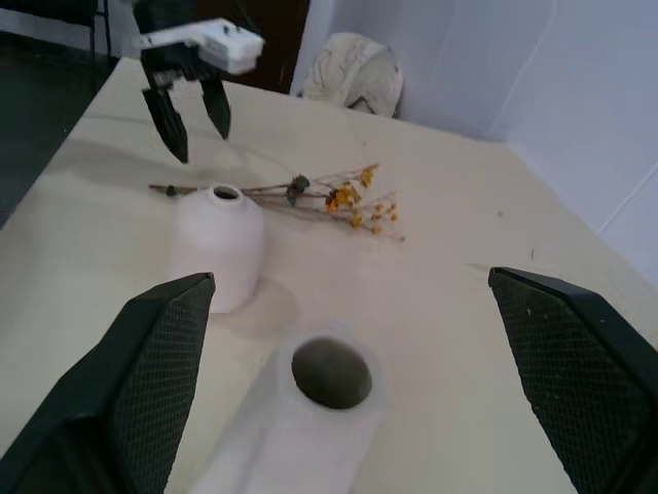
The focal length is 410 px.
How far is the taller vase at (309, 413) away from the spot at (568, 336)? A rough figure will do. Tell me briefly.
The 3D distance between the taller vase at (309, 413) and the spot at (568, 336) comes to 9cm.

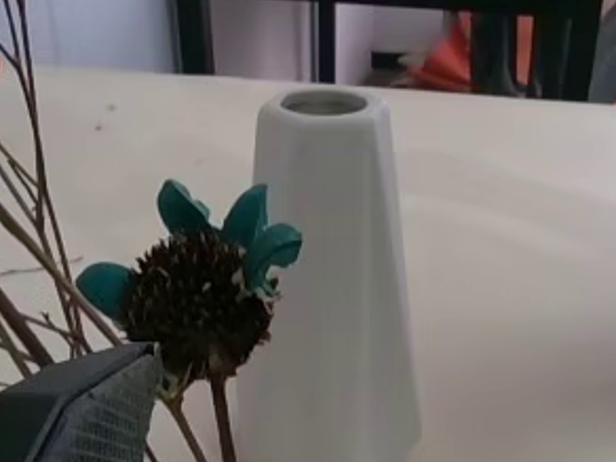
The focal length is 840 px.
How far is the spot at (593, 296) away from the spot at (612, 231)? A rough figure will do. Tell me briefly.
The 3D distance between the spot at (593, 296) and the spot at (612, 231) comes to 10cm.

